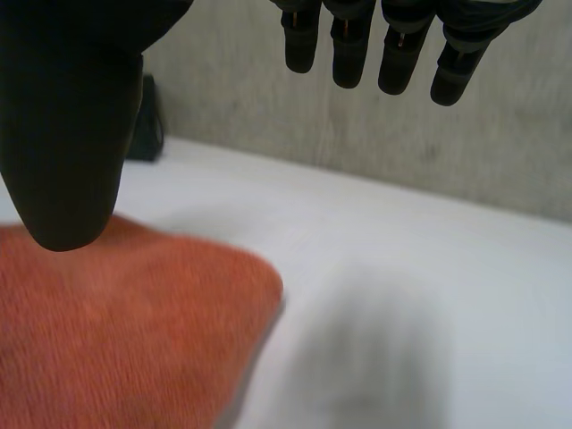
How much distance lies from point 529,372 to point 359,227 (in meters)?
0.239

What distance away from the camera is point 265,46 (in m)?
0.701

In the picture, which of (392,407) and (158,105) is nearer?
(392,407)

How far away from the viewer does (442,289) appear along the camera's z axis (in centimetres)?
33.8

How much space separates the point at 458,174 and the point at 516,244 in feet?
0.613

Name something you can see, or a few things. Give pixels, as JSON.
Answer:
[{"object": "towel", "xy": [116, 331]}]

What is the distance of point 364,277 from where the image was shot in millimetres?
343

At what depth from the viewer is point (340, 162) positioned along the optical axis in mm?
703

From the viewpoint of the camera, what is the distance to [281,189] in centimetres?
56.4

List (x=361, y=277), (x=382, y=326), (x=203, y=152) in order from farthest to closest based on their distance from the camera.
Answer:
(x=203, y=152) > (x=361, y=277) > (x=382, y=326)

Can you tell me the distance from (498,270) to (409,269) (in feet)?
0.348

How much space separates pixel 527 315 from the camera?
31.0cm

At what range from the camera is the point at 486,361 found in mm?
253

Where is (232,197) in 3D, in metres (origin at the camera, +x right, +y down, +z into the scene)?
(-0.073, -0.021, 0.511)

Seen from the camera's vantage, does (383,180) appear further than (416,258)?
Yes

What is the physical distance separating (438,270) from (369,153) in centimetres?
34.6

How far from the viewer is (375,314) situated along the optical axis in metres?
0.293

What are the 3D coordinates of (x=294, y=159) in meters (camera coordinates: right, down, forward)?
(0.024, -0.111, 0.750)
